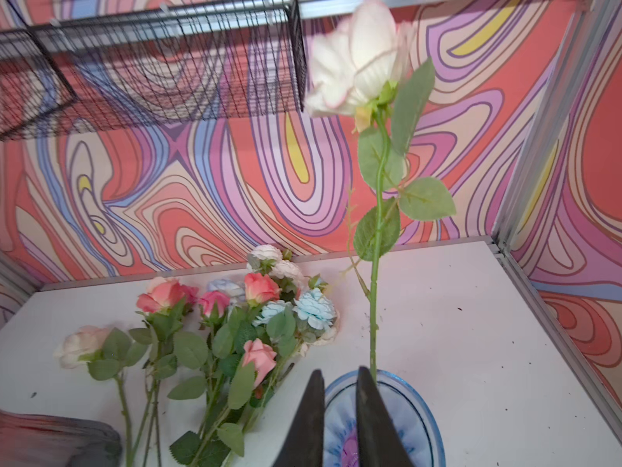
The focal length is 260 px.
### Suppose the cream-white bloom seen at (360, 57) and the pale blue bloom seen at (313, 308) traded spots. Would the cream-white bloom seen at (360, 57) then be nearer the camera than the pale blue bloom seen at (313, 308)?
No.

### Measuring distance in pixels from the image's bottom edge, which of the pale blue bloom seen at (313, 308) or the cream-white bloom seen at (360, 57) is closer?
The pale blue bloom.

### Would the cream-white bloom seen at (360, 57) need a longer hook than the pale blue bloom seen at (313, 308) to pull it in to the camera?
No.

